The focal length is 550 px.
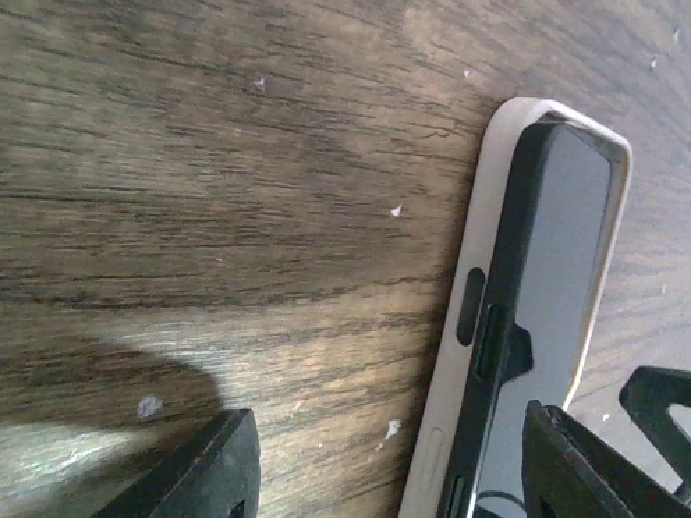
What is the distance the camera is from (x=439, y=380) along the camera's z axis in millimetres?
135

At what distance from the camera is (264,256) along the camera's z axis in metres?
0.10

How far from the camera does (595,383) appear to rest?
0.25 metres

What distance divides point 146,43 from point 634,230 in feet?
0.72

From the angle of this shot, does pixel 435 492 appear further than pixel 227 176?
Yes

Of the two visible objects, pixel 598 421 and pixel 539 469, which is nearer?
pixel 539 469

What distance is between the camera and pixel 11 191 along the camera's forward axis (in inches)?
2.63

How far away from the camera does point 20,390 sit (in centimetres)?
7.4

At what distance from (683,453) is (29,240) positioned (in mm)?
190

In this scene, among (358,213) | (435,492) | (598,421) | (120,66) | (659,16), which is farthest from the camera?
(598,421)

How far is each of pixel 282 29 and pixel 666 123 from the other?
0.20 meters

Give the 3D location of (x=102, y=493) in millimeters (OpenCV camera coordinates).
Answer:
(-37, 36, 87)

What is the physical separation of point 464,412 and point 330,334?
37mm

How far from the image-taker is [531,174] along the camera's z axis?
11.4 cm

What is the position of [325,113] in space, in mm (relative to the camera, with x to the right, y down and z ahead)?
(-3, -25, 95)

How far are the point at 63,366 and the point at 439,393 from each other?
87 mm

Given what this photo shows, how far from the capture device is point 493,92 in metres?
0.13

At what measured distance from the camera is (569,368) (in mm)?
153

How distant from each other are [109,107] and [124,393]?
1.64 inches

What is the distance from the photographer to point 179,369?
90 millimetres

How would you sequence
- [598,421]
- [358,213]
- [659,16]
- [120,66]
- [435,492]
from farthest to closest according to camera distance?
1. [598,421]
2. [659,16]
3. [435,492]
4. [358,213]
5. [120,66]

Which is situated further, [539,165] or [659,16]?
[659,16]

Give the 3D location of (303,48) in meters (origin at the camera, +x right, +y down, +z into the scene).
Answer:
(-0.007, -0.034, 0.089)
